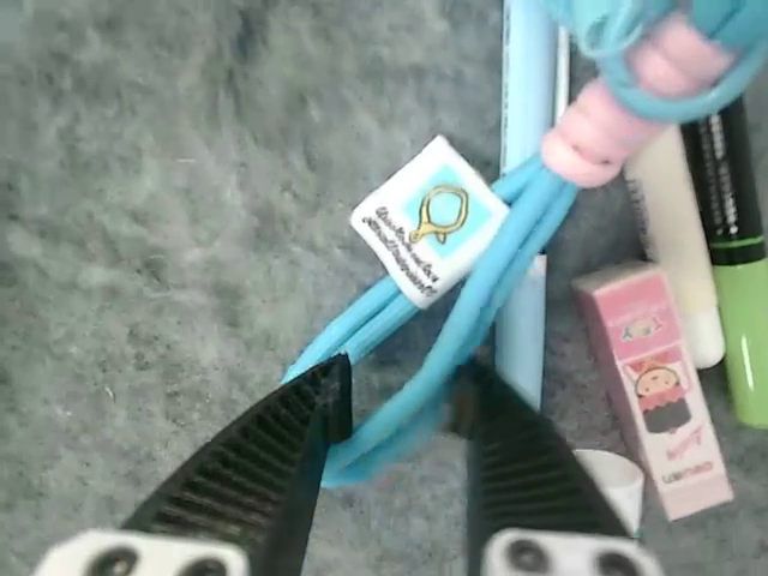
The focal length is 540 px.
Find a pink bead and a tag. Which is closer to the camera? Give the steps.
Pink bead: at (676, 63), depth: about 8.3 cm
Tag: at (433, 216), depth: about 12.1 cm
Depths: 8.3 < 12.1
Closer: pink bead
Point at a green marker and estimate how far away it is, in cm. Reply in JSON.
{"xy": [718, 150], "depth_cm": 11.7}
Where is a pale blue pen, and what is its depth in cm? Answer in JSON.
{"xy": [534, 69], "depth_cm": 11.7}
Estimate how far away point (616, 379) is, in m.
0.123
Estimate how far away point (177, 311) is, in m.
0.134
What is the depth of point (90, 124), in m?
0.126
